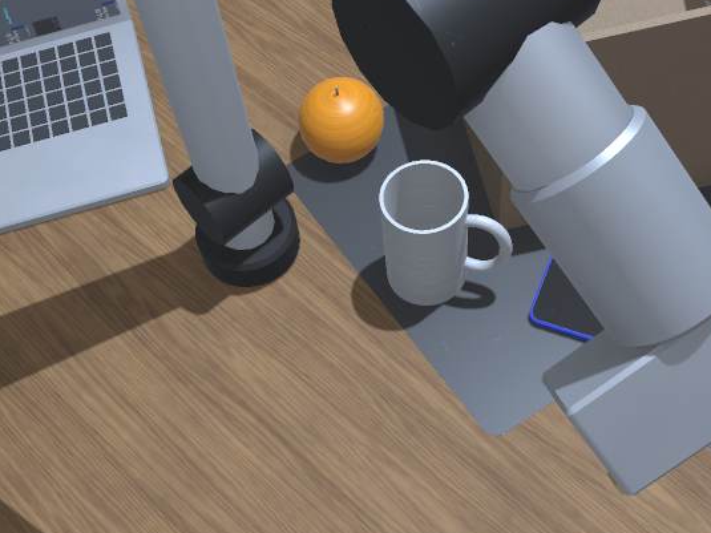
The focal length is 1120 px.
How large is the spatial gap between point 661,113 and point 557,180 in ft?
1.626

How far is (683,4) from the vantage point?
1079mm

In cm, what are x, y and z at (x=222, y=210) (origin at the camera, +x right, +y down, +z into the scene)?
(-10.3, -4.3, 86.8)

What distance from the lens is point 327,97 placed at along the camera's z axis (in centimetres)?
97.1

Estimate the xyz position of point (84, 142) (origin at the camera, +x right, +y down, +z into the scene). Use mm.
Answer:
(-254, -116, 1042)

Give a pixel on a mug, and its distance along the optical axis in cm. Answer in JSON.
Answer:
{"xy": [436, 251], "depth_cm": 86.7}

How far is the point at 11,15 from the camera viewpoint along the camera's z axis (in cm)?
108.3

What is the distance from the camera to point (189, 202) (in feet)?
2.941

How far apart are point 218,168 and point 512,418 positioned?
0.300m

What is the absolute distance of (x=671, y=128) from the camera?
0.893 metres

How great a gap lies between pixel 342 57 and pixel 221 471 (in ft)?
1.407

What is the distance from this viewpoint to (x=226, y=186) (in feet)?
2.825

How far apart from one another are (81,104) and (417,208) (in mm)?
359

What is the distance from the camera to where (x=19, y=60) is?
110.2 cm

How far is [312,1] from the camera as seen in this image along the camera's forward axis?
112.5cm
